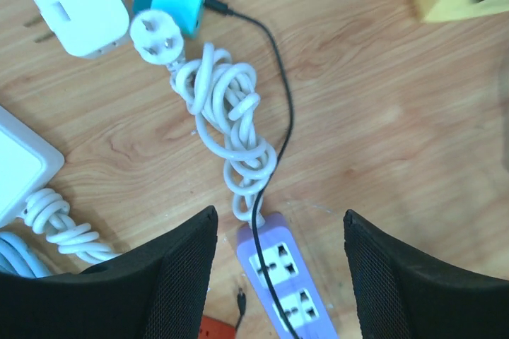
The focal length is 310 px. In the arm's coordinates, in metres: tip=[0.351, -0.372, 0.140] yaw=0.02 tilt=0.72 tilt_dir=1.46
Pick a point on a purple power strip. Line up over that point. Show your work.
Purple power strip: at (294, 286)
Spot straight below the gripper: (267, 177)
Error right in the image ≈ 0.024 m
Error up in the image ≈ -0.098 m
Image right, in the arm's axes = (cos(yaw), sin(yaw)) = (cos(0.02), sin(0.02)) = (1.000, 0.020)
Image up, in the arm's axes = (-sin(yaw), cos(yaw)) = (-0.020, 1.000)
Move = error right × image right + error up × image up = 0.024 × (1.000, 0.020) + (-0.098) × (-0.020, 1.000) = (0.026, -0.098) m
Goal = tip + move = (0.351, -0.372) + (0.026, -0.098) = (0.377, -0.470) m
Length of the move = √(0.026² + (-0.098)²) = 0.101 m
Lined up before the move (within 0.02 m)? 0.101 ≥ 0.02, so no
